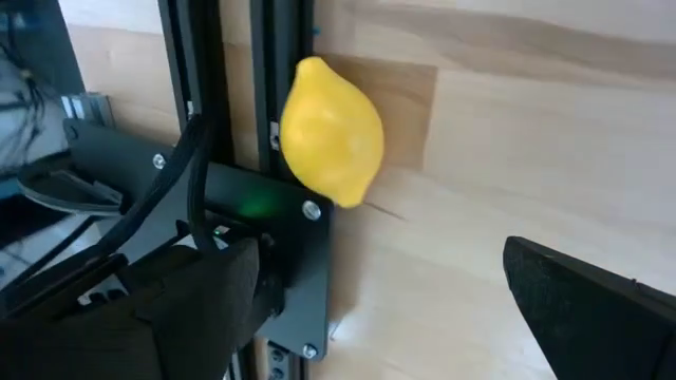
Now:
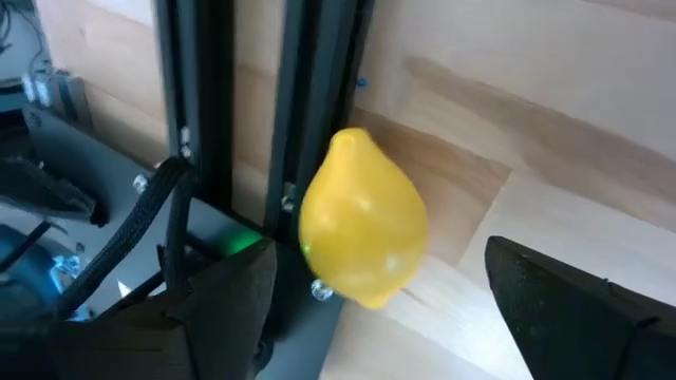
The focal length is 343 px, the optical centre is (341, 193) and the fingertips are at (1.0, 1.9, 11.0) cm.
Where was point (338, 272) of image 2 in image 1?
[319, 174]
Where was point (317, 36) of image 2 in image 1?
[274, 4]
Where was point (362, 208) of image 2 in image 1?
[328, 117]
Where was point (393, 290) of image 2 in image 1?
[365, 185]
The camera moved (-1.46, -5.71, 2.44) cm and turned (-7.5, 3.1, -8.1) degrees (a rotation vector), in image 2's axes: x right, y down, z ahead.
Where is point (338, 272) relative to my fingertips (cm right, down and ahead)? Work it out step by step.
Match in image 1: (319, 174)
Lens distortion: small
With the camera's turn undone = (319, 174) rotated by (7.5, -3.1, 8.1) degrees = (306, 124)
Disparity in y = 124 - 272 = -148 px
Pixels from centre = 124 - 193 = -69 px
Depth = (focal length * move down - pixels from centre * move ahead) / disparity = (343 * (-5.71) - (-69) * 2.44) / (-148) = (-1958.53 - (-168.36)) / (-148) = -1790.17 / (-148) = 12.1 cm
Right of the camera = (x - centre x) * depth / focal length = (338 - 341) * 12.1 / 343 = -0.1 cm
Down from the camera = (y - centre y) * depth / focal length = (272 - 193) * 12.1 / 343 = 2.8 cm
Offset = (right, down, depth) - fingertips = (-0.1, 2.8, 12.1) - (1.0, 1.9, 11.0) = (-1.1, 0.9, 1.1) cm
Between the fingers? maybe
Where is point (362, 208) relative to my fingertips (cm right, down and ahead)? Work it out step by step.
Match in image 1: (328, 117)
Lens distortion: small
With the camera's turn undone = (328, 117) rotated by (7.5, -3.1, 8.1) degrees = (323, 66)
Disparity in y = 66 - 208 = -142 px
Pixels from centre = 66 - 193 = -127 px
Depth = (focal length * move down - pixels from centre * move ahead) / disparity = (343 * (-5.71) - (-127) * 2.44) / (-142) = (-1958.53 - (-309.88)) / (-142) = -1648.65 / (-142) = 11.6 cm
Right of the camera = (x - centre x) * depth / focal length = (362 - 341) * 11.6 / 343 = 0.7 cm
Down from the camera = (y - centre y) * depth / focal length = (208 - 193) * 11.6 / 343 = 0.5 cm
Offset = (right, down, depth) - fingertips = (0.7, 0.5, 11.6) - (1.0, 1.9, 11.0) = (-0.3, -1.4, 0.6) cm
Between the fingers? maybe
